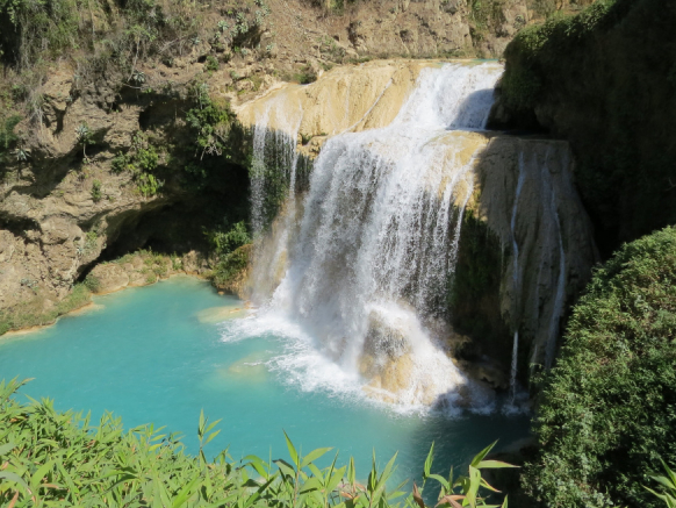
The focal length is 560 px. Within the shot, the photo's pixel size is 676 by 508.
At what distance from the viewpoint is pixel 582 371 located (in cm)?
636

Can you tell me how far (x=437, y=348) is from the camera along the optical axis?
1060cm

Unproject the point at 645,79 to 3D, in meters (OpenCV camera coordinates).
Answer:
(4.94, -2.80, 9.03)

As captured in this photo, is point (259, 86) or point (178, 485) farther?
point (259, 86)

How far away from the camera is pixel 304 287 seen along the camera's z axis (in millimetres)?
13318

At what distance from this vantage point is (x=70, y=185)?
45.2 ft

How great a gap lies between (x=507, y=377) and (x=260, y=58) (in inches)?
426

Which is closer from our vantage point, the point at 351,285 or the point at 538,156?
the point at 538,156

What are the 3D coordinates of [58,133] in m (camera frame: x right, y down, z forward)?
(-6.62, -2.86, 12.98)

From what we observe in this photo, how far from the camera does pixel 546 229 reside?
9616mm

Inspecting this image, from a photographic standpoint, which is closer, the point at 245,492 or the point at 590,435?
the point at 245,492

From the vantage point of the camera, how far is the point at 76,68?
1310 centimetres

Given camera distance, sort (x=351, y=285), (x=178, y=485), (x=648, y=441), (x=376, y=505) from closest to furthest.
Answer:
(x=376, y=505)
(x=178, y=485)
(x=648, y=441)
(x=351, y=285)

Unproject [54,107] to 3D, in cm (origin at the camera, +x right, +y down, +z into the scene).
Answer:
(-653, -337, 1260)

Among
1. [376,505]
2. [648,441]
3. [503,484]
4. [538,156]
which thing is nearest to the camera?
[376,505]

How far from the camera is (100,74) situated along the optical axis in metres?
13.4

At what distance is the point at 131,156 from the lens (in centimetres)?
1455

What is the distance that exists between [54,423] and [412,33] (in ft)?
58.9

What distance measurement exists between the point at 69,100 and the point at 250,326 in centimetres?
678

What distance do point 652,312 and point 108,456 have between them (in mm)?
5834

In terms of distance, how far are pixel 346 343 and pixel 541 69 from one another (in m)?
6.86

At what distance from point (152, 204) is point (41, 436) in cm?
1201

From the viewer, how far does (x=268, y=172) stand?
13991 millimetres
